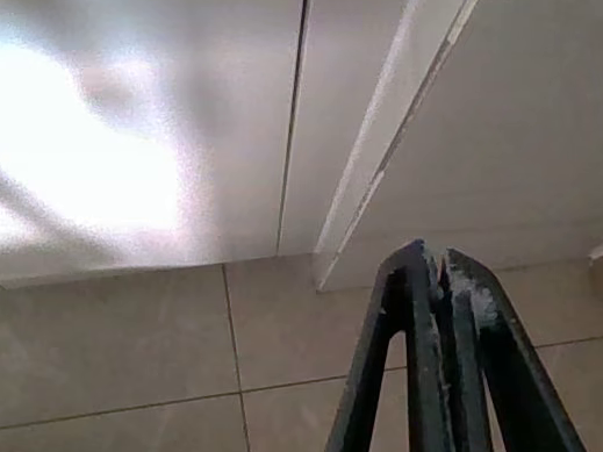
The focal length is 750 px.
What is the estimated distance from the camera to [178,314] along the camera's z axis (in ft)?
4.08

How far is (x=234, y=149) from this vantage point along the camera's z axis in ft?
2.03

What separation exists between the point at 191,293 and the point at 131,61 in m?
0.84

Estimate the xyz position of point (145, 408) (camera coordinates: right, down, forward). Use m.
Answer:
(-0.252, 0.297, 1.208)

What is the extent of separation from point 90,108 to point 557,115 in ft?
1.01

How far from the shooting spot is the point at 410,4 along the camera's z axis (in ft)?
1.29

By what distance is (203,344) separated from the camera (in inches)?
48.67

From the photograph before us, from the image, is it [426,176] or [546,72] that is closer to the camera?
[546,72]

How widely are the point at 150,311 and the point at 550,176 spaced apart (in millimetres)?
757

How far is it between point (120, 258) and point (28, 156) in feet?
1.55

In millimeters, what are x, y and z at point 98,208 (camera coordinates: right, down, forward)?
(-200, -15, 762)

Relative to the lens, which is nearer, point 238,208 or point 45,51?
point 45,51

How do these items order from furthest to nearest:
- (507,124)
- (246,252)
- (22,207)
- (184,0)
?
(246,252)
(22,207)
(507,124)
(184,0)

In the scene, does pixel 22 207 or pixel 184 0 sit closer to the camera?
pixel 184 0

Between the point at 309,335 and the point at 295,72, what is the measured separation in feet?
2.70

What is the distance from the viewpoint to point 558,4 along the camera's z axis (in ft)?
1.14

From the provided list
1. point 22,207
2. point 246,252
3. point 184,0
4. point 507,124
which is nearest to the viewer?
point 184,0

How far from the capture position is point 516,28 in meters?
0.37

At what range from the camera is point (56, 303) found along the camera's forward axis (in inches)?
48.54

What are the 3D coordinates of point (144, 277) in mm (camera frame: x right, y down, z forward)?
(-257, 88, 1254)

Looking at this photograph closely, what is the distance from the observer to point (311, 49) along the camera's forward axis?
1.448ft

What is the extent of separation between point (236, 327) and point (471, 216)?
1.829ft

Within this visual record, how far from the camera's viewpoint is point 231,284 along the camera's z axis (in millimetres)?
1259
